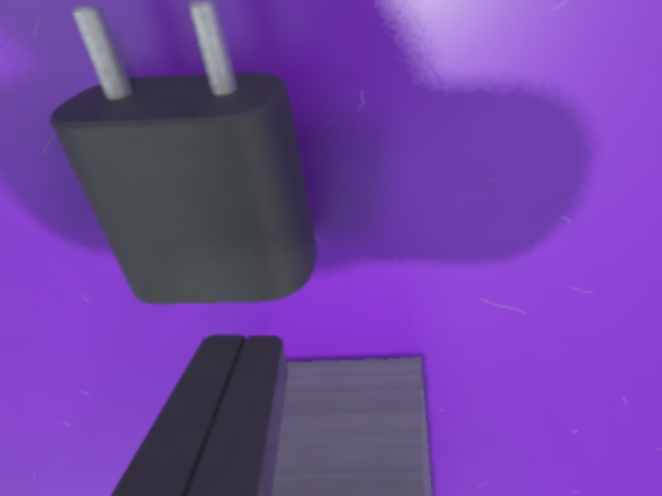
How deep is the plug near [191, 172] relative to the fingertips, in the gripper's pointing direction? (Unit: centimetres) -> Approximately 1 centimetre.
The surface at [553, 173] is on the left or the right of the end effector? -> Right.
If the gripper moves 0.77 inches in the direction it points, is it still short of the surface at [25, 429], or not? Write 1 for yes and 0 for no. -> 1
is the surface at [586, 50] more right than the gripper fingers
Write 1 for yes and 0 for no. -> 1
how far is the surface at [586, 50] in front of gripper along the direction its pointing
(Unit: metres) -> Approximately 0.03 metres.
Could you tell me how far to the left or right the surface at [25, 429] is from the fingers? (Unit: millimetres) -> Left 101 millimetres.
